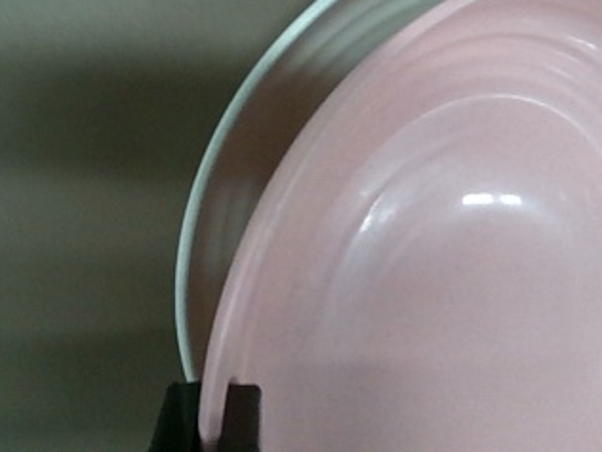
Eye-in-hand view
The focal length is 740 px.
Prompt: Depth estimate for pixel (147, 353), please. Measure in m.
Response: Estimated at 0.219 m.

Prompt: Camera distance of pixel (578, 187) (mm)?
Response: Roughly 190 mm.

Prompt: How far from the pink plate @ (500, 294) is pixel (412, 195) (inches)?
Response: approx 1.5 in

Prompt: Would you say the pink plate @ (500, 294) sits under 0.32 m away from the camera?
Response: Yes.

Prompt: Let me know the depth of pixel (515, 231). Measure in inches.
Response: Somewhere near 7.3 in.

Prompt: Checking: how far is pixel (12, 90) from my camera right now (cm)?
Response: Roughly 18.4 cm.

